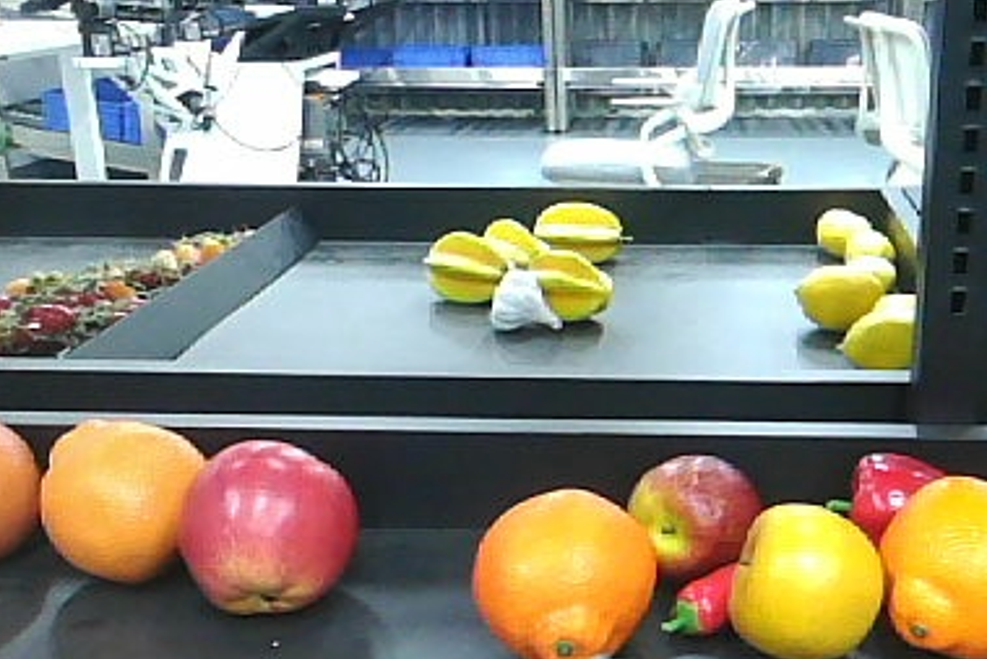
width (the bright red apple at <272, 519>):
3.6 inches
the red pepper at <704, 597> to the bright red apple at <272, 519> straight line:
9.1 inches
